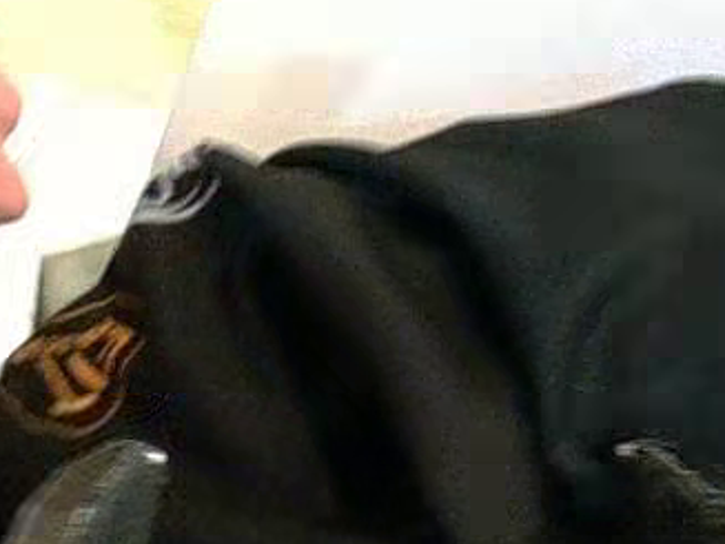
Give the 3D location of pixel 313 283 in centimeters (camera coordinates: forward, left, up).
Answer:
(13.0, 0.7, -0.2)

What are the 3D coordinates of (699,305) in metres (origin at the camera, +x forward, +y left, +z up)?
(0.122, -0.045, -0.005)

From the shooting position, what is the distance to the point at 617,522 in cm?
10.7

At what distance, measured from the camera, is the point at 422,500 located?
0.350 feet

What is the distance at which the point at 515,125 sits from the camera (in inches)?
6.21

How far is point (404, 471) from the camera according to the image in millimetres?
110

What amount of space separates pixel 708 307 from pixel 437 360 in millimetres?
37

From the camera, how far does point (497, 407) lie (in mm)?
114

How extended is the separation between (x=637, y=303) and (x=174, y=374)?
0.234ft

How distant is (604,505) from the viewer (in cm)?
10.7

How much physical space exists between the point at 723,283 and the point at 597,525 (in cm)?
3.9

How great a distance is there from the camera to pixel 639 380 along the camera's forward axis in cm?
11.9

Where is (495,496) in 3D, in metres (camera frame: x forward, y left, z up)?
(0.107, -0.016, -0.027)

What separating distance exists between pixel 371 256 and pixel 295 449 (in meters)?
0.029

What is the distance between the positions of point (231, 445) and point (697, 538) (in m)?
0.067

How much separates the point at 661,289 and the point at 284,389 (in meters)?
0.054

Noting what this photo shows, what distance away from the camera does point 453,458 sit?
0.108 metres

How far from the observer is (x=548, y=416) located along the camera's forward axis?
0.112 meters
